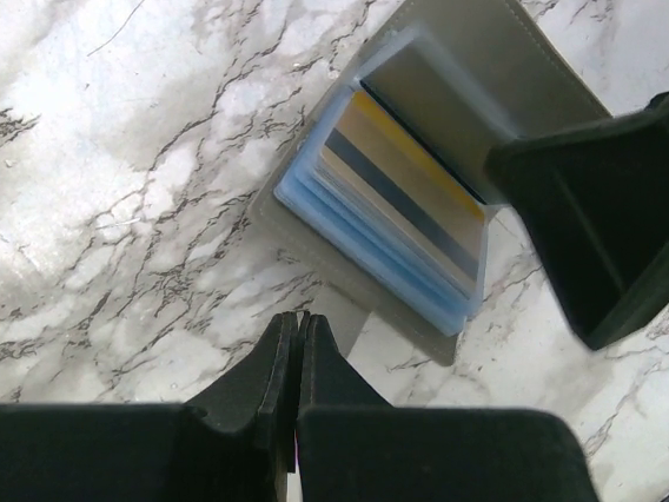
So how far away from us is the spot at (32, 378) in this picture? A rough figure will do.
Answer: 190 mm.
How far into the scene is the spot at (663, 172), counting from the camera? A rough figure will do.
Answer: 109 mm.
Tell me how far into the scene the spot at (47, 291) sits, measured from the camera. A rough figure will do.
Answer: 187 mm.
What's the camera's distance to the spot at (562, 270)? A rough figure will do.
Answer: 142 mm.
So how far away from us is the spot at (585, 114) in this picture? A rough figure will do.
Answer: 166 mm.
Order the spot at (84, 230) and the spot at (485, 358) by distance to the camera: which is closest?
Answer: The spot at (84, 230).
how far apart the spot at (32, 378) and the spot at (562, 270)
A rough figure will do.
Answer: 210 mm.
